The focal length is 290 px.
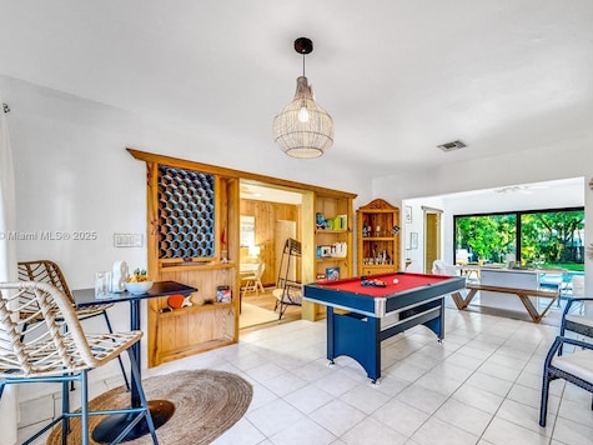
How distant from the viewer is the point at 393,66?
7.35 feet

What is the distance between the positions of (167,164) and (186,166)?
19cm

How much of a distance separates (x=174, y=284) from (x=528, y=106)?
3879 mm

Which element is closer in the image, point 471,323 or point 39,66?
point 39,66

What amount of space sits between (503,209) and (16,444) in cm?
868

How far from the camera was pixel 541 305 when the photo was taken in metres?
5.16

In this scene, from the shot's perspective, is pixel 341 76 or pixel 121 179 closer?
pixel 341 76

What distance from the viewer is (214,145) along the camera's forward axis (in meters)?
3.97

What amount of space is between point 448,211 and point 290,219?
183 inches

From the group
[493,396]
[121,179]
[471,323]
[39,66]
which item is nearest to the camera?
[493,396]

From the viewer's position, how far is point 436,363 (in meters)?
2.93

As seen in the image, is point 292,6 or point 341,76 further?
point 341,76

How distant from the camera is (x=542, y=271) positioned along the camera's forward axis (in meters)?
4.44

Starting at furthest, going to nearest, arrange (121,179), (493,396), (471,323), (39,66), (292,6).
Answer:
1. (471,323)
2. (121,179)
3. (39,66)
4. (493,396)
5. (292,6)

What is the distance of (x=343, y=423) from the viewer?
2069 mm

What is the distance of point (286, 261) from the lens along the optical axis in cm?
775

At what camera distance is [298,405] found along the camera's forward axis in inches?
92.6

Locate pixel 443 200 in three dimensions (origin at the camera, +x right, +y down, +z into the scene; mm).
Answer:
(4368, -625, 7833)

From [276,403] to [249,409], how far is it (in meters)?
0.23

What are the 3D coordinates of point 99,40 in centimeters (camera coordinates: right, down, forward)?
(-132, -124, 226)

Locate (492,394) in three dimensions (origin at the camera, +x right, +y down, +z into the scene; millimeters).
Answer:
(1763, 1539, 2246)

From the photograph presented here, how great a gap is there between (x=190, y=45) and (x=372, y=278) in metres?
3.20

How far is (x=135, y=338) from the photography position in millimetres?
1923
